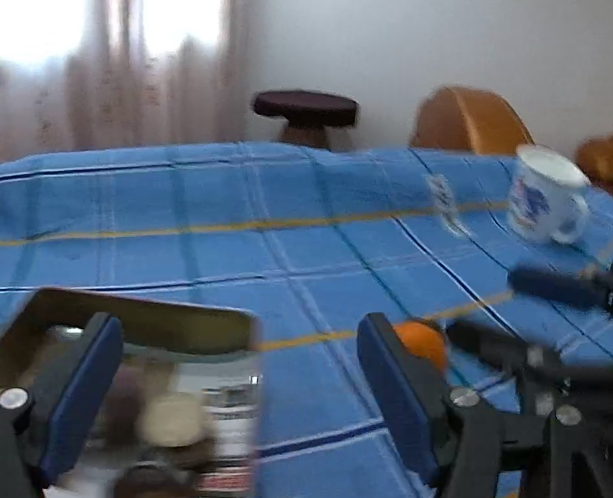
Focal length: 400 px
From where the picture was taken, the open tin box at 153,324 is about 0.223 m away.
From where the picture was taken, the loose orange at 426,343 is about 0.224 m away.
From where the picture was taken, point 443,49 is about 2.161 m away.
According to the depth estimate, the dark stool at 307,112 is 1.985 m from the camera.
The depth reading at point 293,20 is 2.230 m.
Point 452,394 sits 0.085 m from the camera.
